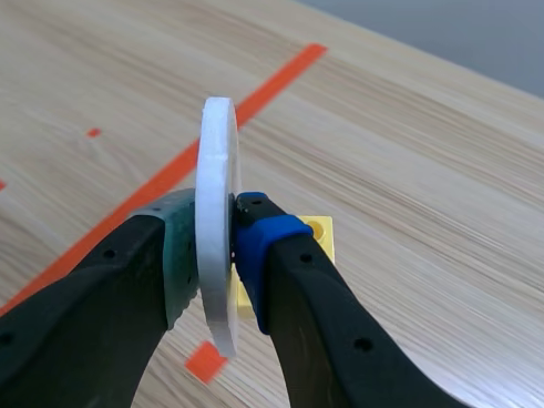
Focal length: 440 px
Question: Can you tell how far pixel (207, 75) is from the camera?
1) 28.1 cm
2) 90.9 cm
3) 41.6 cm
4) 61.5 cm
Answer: 3

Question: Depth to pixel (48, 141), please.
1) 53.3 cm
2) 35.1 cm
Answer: 2

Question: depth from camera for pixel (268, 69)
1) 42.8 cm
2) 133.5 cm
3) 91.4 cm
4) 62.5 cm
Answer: 1

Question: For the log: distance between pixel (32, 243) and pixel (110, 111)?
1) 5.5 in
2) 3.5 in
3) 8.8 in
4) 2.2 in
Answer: 1

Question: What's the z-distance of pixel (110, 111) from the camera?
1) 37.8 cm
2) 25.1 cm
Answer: 1

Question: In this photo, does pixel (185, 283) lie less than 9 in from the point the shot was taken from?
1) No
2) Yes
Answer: 2

